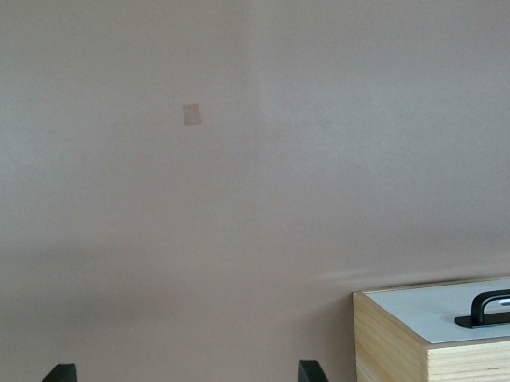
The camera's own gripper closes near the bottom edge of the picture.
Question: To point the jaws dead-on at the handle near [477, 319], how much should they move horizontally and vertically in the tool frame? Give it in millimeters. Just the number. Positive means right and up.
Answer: +313, -66

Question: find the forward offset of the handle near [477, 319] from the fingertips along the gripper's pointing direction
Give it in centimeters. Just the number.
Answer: 25.7

